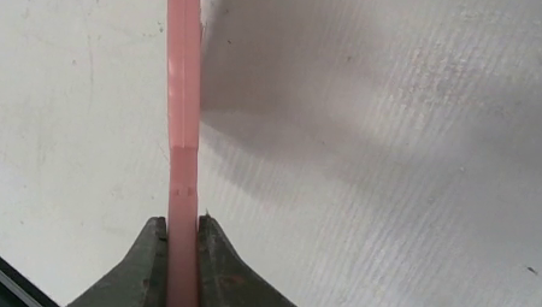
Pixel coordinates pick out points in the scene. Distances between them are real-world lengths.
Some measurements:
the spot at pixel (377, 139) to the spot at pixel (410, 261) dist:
5.8 cm.
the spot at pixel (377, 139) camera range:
24.5 cm.
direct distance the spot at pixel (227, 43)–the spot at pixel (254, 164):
6.4 cm.
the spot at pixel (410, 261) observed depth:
24.6 cm.
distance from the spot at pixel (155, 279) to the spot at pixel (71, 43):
26.5 cm.
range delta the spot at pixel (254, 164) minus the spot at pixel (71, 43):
-4.4 cm.
